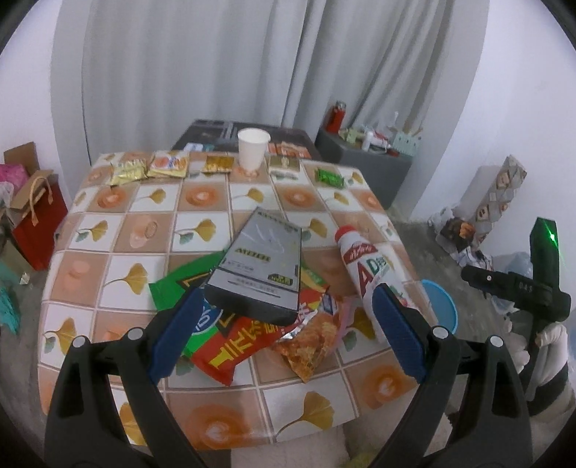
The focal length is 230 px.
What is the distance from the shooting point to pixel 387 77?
3.494 ft

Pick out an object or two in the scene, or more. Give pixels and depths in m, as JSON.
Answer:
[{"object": "green wrapper", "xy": [176, 283], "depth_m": 0.246}, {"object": "desk", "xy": [103, 228], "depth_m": 0.293}, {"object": "grey box", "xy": [261, 265], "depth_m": 0.218}, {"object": "red snack bag", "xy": [235, 342], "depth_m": 0.178}]

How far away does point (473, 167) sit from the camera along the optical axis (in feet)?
4.044

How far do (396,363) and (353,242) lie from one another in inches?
7.49

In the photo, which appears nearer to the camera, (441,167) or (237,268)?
(237,268)

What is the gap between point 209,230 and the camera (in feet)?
1.154

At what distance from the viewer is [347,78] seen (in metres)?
1.030

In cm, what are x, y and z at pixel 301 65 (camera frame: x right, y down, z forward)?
(6.0, -78.2, 83.4)

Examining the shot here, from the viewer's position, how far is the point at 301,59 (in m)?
0.811

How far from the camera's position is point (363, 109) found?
1.233 metres

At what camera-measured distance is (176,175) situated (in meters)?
0.428

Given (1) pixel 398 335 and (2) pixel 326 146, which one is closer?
(1) pixel 398 335

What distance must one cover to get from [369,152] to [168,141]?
1.071m

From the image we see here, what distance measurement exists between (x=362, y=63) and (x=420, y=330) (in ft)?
4.554

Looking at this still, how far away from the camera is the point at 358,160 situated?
42.78 inches

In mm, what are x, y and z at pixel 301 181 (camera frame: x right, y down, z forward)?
(32, -126, 532)

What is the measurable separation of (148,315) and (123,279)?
0.229 feet

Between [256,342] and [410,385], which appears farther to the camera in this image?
[410,385]
